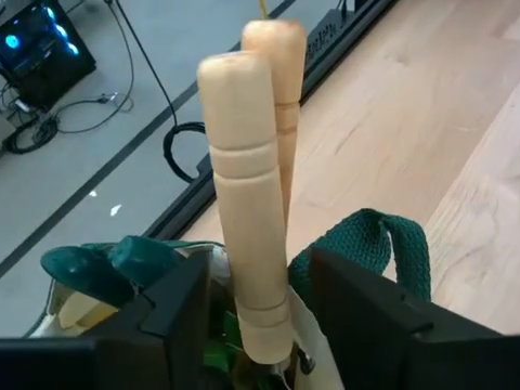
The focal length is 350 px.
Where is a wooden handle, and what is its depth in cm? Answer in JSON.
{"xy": [235, 85], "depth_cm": 8.1}
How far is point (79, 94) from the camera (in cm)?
209.8
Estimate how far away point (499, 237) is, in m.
0.24
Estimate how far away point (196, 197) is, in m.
0.31
